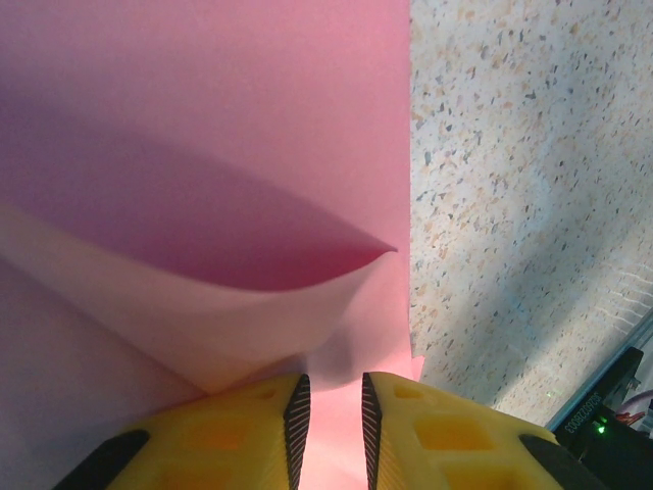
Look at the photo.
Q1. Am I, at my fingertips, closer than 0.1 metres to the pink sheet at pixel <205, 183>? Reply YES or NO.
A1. YES

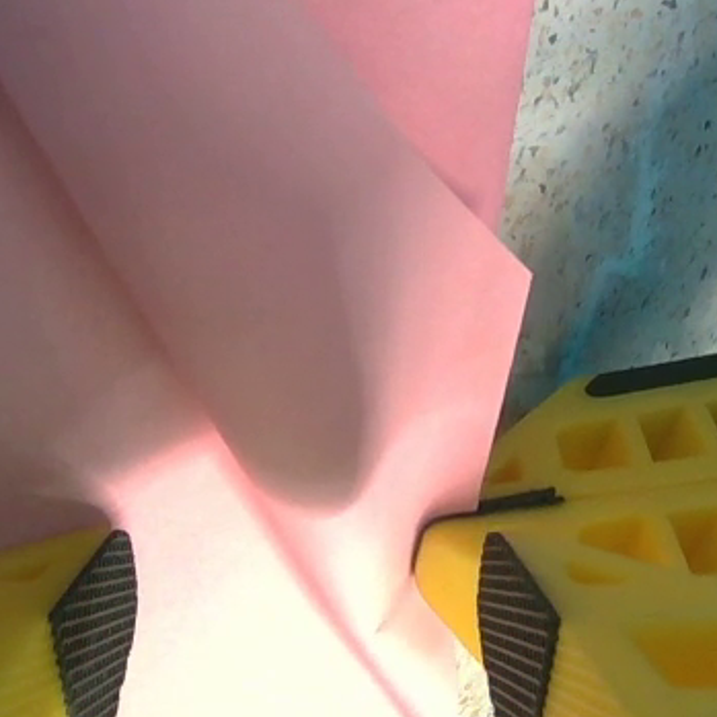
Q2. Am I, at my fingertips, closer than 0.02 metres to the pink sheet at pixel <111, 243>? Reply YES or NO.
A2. NO

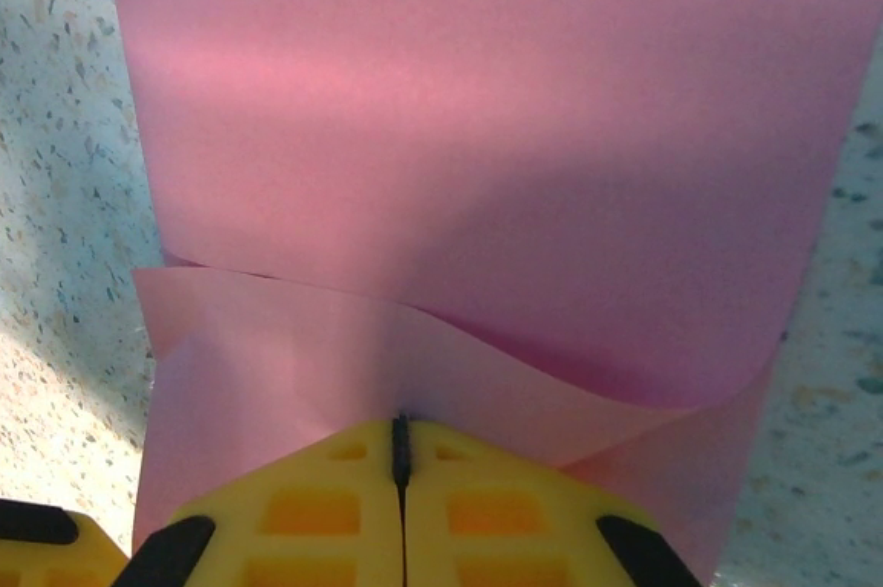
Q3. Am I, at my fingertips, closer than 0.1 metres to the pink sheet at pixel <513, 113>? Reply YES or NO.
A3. YES

